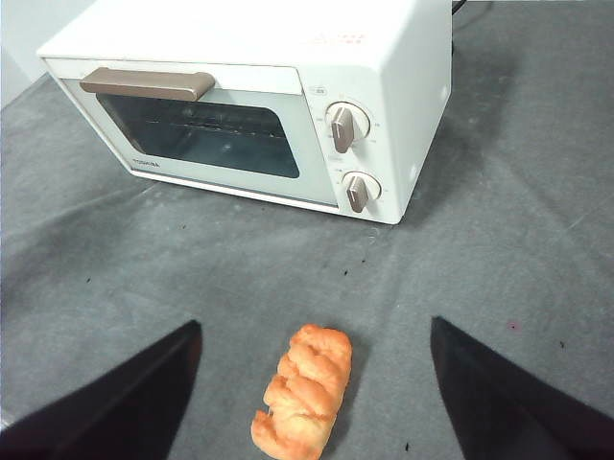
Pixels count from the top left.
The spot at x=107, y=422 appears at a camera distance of 0.08 m.
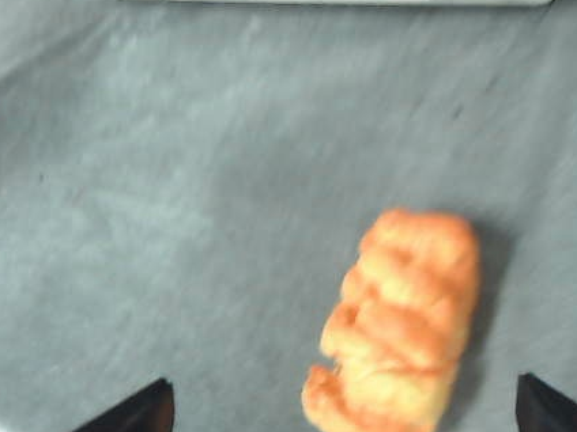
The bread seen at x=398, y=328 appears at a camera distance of 0.25 m.
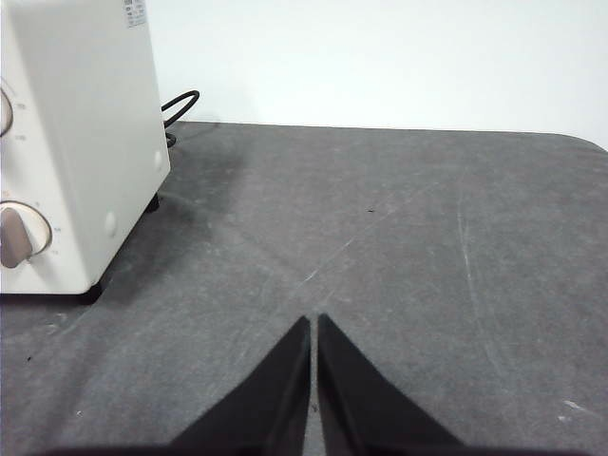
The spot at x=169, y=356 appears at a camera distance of 0.27 m.
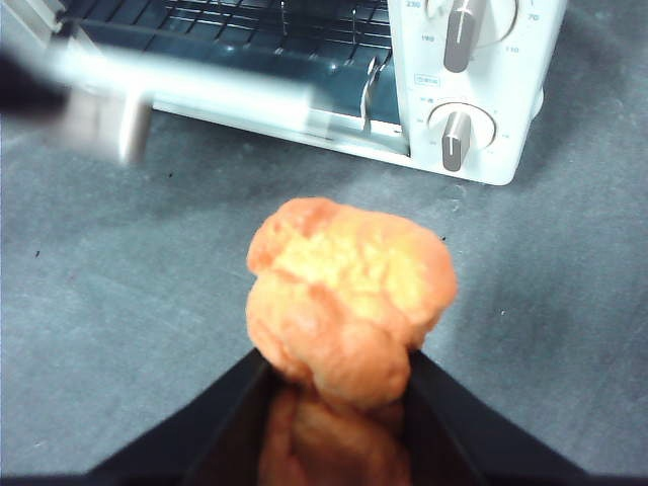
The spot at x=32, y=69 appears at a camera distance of 0.25 m.
